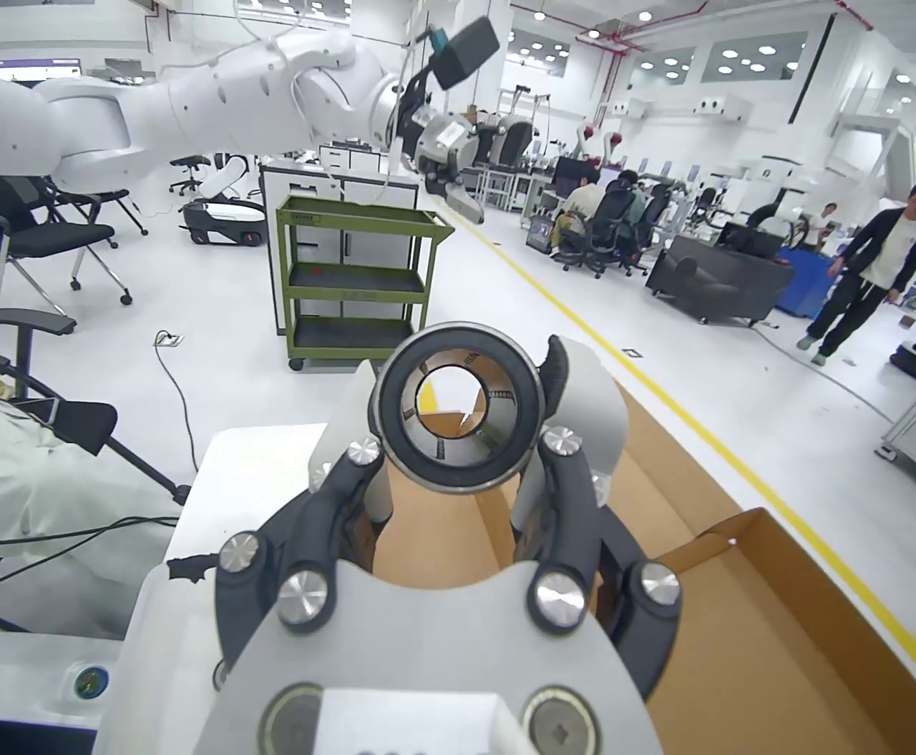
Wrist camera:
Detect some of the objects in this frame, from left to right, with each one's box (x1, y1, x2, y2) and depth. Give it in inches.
gray cabinet: [260, 159, 419, 335], 54.8 in
green tool cart: [276, 197, 454, 371], 64.1 in
black office chair: [552, 183, 635, 277], 132.5 in
computer monitor: [552, 157, 595, 198], 139.9 in
black office chair: [614, 189, 671, 277], 130.9 in
black sofa: [646, 236, 794, 325], 100.7 in

